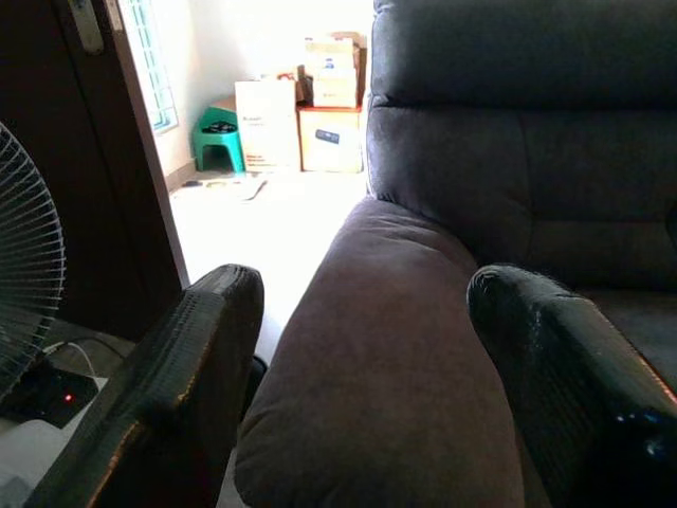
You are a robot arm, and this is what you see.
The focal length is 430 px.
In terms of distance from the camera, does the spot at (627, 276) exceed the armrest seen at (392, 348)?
yes
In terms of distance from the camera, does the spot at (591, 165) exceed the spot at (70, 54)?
no
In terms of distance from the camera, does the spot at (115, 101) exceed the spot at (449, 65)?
yes
